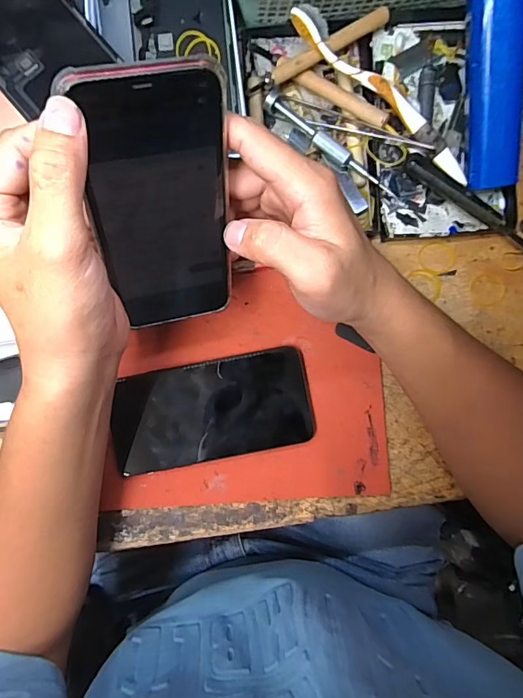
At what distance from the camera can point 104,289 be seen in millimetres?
212

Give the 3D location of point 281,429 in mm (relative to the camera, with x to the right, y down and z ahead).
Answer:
(14, 63, 351)

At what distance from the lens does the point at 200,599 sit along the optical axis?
38.3 centimetres

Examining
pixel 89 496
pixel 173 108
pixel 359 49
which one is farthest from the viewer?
pixel 359 49

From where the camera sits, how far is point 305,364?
14.29 inches

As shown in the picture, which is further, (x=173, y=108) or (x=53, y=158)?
(x=173, y=108)

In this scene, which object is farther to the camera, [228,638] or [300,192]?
[228,638]

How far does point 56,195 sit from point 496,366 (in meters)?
0.27

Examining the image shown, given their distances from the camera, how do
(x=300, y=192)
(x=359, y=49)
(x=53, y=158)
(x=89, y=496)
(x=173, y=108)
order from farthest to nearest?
1. (x=359, y=49)
2. (x=89, y=496)
3. (x=300, y=192)
4. (x=173, y=108)
5. (x=53, y=158)

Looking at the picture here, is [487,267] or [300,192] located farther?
[487,267]

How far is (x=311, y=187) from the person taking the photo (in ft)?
0.78

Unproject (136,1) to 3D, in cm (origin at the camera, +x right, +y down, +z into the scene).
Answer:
(-9.4, -25.9, 33.1)

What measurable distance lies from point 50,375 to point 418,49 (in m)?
0.37

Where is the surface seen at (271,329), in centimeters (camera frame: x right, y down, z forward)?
(0.7, -1.6, 36.4)

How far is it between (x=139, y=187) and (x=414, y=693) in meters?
0.31

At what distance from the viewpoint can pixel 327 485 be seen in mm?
360

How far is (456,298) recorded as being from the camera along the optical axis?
0.38 m

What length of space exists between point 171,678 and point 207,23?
1.571 feet

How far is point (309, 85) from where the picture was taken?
0.36m

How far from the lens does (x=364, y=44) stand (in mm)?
365

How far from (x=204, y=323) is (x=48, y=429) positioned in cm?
15.6

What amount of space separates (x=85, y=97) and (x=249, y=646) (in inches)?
14.44

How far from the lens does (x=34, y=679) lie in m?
0.27
